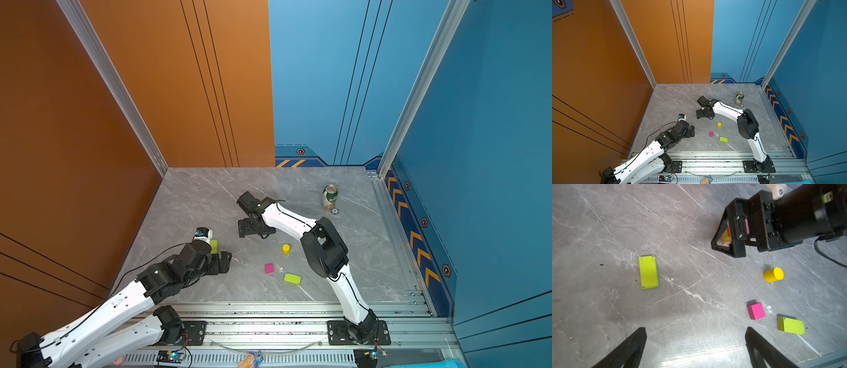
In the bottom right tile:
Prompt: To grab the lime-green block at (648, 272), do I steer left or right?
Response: Left.

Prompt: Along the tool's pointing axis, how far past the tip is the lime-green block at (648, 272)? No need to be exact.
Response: Approximately 12 cm.

